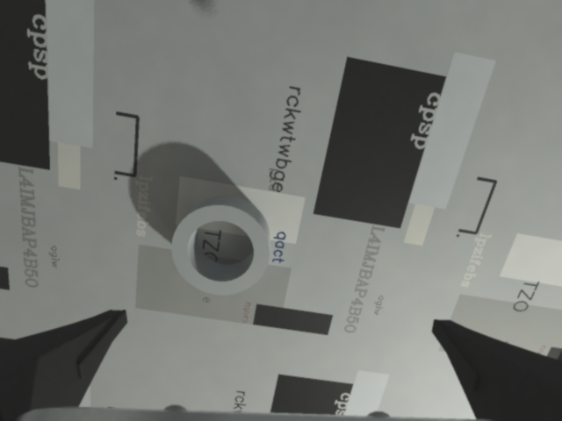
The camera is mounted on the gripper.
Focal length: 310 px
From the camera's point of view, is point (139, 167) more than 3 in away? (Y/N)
Y.

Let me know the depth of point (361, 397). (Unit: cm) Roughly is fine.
20 cm.

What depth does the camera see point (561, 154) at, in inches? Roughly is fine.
6 in.

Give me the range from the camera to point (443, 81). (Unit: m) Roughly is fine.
0.15 m.

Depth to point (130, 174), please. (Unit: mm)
159 mm.

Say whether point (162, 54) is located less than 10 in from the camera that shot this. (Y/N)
Y.

